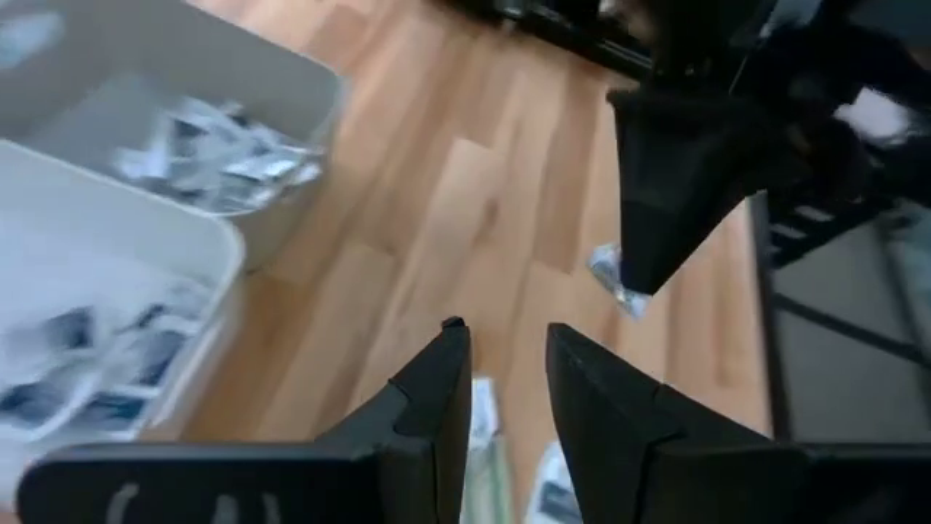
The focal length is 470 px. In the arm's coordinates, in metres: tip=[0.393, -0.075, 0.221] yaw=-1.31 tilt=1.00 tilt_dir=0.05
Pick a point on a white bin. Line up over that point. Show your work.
White bin: at (102, 38)
Spot straight below the gripper: (375, 498)
Gap right in the image ≈ -0.236 m
Gap up in the image ≈ 0.277 m
Image right, in the arm's axes = (cos(yaw), sin(yaw)) = (cos(-1.31), sin(-1.31)) = (0.258, -0.966)
Image up, in the arm's axes = (-sin(yaw), cos(yaw)) = (0.966, 0.258)
Move = gap right * image right + gap up * image up = -0.236 * (0.258, -0.966) + 0.277 * (0.966, 0.258) = (0.207, 0.299) m
New position = tip + move = (0.393, -0.075) + (0.207, 0.299) = (0.600, 0.224) m
Length of the move = sqrt(0.207^2 + 0.299^2) = 0.364 m
Lined up already (within 0.02 m)? 0.364 >= 0.02, so no
